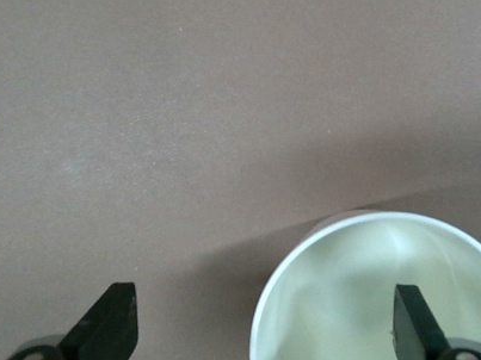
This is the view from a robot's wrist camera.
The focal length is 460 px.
L/R of the cup w.r.t. gripper:
right
required vertical gripper shift to the cup, wrist frame:
down: 0.030 meters
forward reach from the jaw tips to the cup:
0.022 meters
